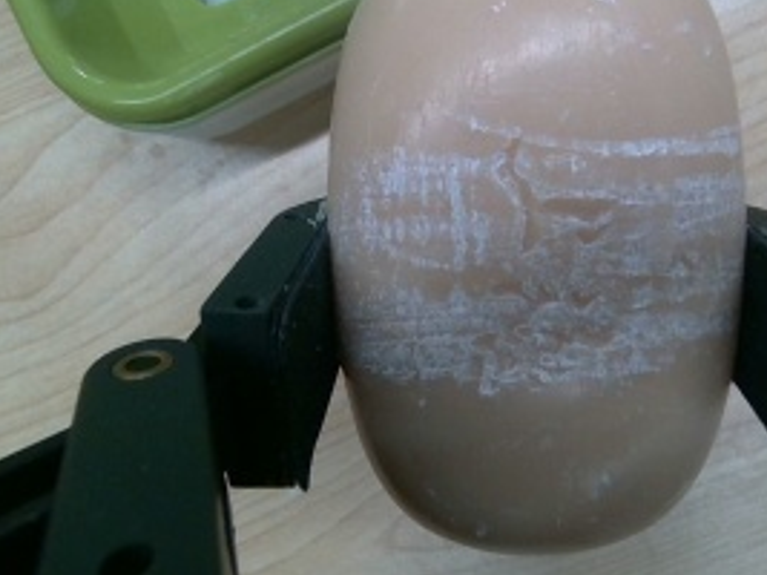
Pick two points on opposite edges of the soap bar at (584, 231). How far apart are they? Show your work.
Physical span ≈ 4.8 cm
Endpoints: (331, 231), (742, 231)
Span in the image = 742 − 331 = 411 px
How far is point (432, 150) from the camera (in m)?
0.065
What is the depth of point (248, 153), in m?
0.148
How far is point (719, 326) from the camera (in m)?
0.075
